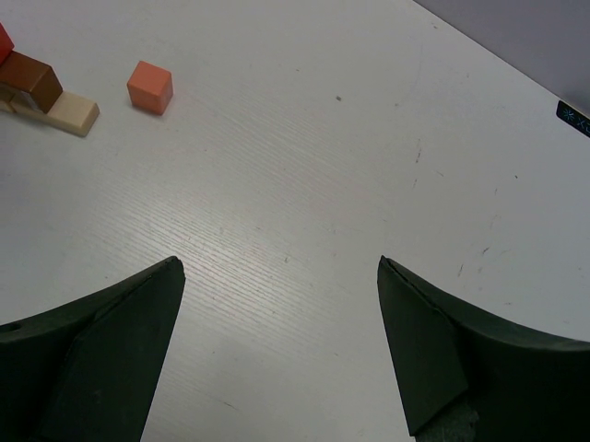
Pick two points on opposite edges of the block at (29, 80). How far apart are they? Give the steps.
Real span ≈ 3.1 cm
Edges: (20, 93), (44, 63)
Span in the image = √((44 - 20)² + (93 - 63)²) = 38 px
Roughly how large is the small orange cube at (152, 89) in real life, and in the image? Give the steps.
Real span ≈ 3.9 cm
Edges: (129, 80), (171, 96)
Span in the image = √((171 - 129)² + (96 - 80)²) = 45 px
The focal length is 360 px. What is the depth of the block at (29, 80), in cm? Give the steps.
Depth = focal length × real span / span in the image = 360 × 3.1 / 38 = 29.4 cm
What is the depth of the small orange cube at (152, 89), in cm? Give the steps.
Depth = focal length × real span / span in the image = 360 × 3.9 / 45 = 31.2 cm
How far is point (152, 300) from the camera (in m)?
0.118
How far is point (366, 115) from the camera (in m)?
0.408
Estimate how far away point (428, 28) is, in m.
0.482
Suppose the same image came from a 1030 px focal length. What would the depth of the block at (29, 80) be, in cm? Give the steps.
Depth = focal length × real span / span in the image = 1030 × 3.1 / 38 = 84.0 cm
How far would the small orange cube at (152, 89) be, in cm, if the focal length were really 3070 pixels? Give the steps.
Depth = focal length × real span / span in the image = 3070 × 3.9 / 45 = 266.1 cm
